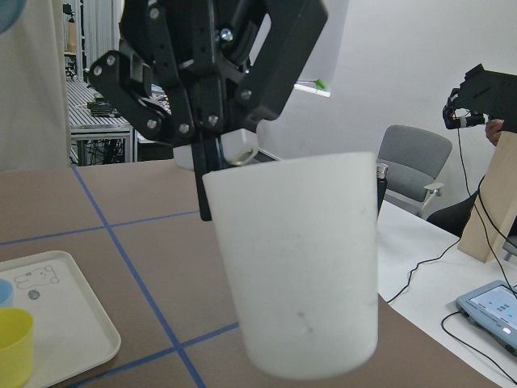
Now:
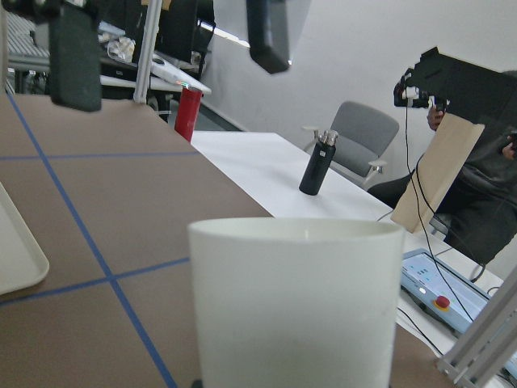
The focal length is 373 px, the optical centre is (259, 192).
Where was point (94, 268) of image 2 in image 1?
[162, 338]
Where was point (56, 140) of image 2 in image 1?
[118, 207]
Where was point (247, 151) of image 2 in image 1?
hidden
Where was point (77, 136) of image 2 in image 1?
[135, 201]
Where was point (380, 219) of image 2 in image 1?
[444, 252]
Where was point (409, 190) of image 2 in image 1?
[474, 216]
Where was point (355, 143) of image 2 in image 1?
[407, 167]
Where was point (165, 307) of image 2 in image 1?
[233, 375]
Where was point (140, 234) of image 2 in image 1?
[201, 296]
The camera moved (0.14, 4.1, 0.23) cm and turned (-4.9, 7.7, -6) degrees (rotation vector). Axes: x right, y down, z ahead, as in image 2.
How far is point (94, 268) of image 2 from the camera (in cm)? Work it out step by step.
In image 1: (162, 338)
Lens distortion: small
Corrected for the turn = (162, 338) rotated by (4.9, -7.7, 6) degrees = (96, 295)
Shift in y = 295 - 268 = 27 px
Pixels from centre = 295 - 192 = 103 px
Depth = (focal length * move down - pixels from centre * move ahead) / shift = (373 * 4.1 - 103 * 0.23) / 27 = (1529.3 - 23.69) / 27 = 1505.61 / 27 = 55.8 cm
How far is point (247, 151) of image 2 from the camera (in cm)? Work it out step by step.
In image 1: hidden, so can't triangulate
Depth by eye ~ 148.1 cm
